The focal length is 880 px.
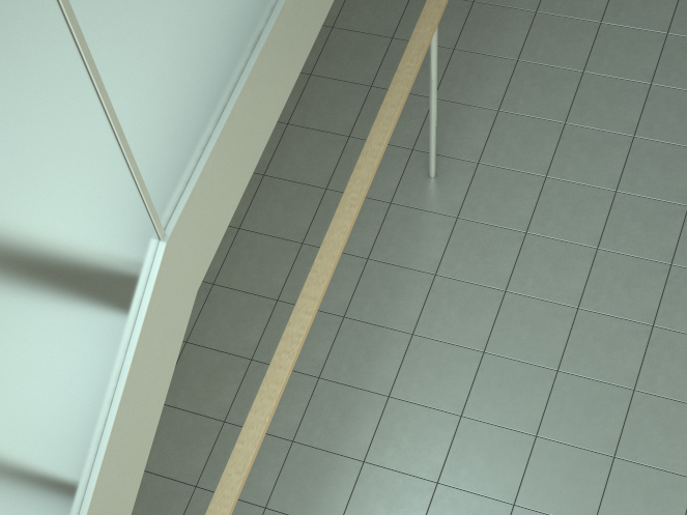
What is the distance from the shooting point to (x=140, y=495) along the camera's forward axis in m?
3.63

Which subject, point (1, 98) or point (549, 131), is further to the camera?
point (549, 131)

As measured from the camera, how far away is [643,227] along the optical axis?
4226 millimetres

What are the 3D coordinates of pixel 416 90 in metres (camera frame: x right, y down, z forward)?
(0.35, -0.76, 4.85)

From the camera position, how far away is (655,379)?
3.75 m

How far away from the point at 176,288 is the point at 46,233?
0.57m

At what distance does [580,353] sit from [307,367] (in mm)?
1175

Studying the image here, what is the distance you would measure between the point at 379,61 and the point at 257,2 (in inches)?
96.4

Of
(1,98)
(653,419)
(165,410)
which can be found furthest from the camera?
(165,410)

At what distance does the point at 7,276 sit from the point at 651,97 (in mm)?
3682

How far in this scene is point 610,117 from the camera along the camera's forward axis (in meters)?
4.62

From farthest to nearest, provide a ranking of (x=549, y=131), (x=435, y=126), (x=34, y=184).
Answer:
(x=549, y=131) → (x=435, y=126) → (x=34, y=184)

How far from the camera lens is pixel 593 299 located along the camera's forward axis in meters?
4.02

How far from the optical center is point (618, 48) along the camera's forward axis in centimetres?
488

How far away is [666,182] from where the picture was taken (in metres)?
4.36

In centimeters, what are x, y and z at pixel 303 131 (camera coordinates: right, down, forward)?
(-20, -58, 477)

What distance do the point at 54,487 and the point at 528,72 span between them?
11.6ft

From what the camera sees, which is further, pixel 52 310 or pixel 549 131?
pixel 549 131

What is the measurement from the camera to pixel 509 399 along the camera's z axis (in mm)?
3755

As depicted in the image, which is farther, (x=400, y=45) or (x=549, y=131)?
(x=400, y=45)

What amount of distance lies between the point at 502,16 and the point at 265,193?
1531 mm

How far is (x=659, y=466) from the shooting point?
350 cm

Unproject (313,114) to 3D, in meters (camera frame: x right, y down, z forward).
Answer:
(-0.15, -0.66, 4.82)
